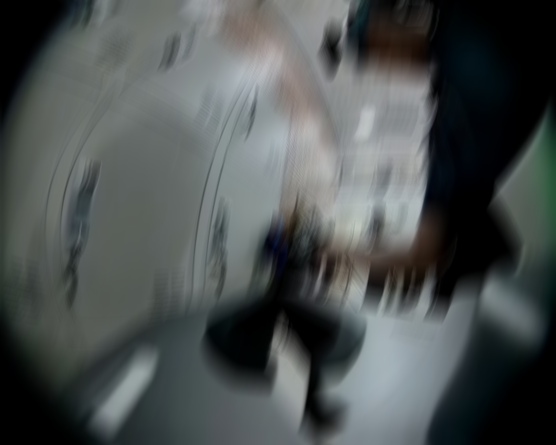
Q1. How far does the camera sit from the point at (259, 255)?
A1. 0.458 metres.

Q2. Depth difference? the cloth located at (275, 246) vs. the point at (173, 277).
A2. 0.245 metres.

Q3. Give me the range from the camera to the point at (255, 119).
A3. 0.401 metres.

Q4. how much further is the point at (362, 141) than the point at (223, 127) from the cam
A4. 3.563 metres.

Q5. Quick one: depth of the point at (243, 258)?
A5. 0.392 metres.

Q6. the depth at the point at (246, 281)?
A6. 0.403 metres.

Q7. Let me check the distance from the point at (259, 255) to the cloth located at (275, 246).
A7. 0.067 metres.

